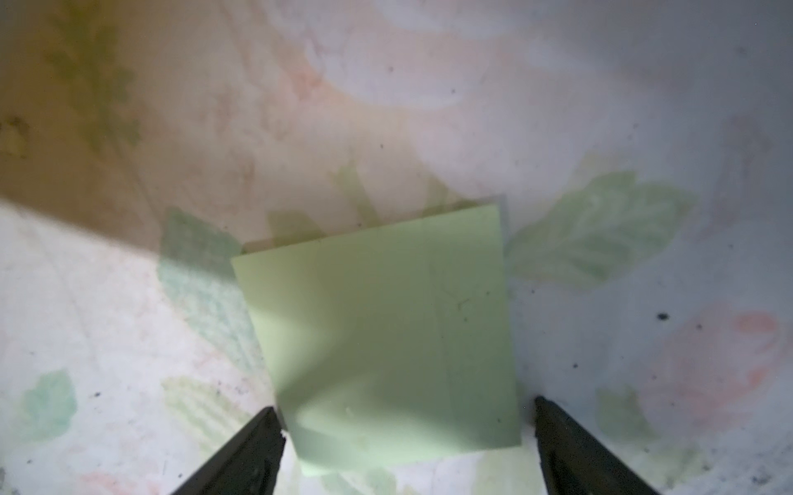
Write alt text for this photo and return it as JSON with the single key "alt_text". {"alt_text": "A pale green square lies on a speckled floral surface, with two dark gripper tips at the bottom edge."}
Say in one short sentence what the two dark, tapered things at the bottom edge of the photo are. They are the tips of the gripper's fingers.
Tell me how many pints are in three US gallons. 24 US pints
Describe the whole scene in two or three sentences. A flat, light green square that looks like a sticky note rests on a pale surface printed with faded leaves and pinkish flowers. Small dark specks are scattered over the surface, and a shadow falls across the upper part of the view. Two dark gripper tips reach in from the bottom, one near each lower corner of the square.
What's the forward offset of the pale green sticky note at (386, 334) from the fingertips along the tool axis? about 0.6 centimetres
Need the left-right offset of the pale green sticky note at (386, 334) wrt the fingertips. left by 0.5 centimetres
